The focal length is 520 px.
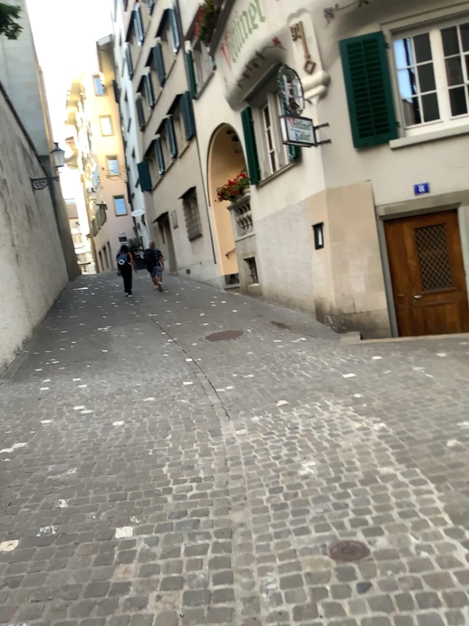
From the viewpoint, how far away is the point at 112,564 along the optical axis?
93.9 inches

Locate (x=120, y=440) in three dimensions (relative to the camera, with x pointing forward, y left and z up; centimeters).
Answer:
(418, 92, -108)

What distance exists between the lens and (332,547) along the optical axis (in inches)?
89.4

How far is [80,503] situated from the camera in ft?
9.97

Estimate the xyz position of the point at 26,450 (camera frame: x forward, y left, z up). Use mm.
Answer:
(4125, 1643, -1143)

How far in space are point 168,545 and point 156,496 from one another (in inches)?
22.5

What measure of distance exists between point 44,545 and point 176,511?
2.24 ft

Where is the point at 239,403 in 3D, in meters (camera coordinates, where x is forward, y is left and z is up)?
(4.81, -0.06, -0.90)

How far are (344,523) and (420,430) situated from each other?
52.7 inches

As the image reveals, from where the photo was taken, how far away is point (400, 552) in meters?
2.17

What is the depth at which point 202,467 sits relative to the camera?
11.3ft

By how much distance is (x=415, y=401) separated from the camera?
14.0 ft

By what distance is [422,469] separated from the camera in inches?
115

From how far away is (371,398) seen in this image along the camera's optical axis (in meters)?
4.48

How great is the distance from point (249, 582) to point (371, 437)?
5.41ft

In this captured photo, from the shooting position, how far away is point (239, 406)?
15.5 feet
